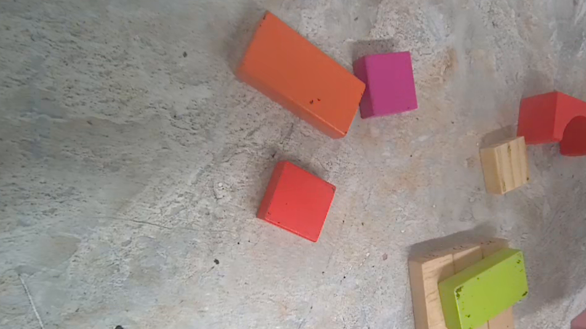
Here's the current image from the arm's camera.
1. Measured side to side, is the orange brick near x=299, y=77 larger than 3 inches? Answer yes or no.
No
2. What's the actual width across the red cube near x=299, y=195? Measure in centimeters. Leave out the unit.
3.2
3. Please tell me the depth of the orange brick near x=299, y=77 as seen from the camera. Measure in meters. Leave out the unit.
0.200
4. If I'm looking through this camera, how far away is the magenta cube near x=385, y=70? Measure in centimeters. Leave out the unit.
22.3
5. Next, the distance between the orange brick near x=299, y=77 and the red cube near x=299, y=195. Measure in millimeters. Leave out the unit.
54
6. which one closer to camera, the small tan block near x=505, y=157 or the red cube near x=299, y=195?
red cube
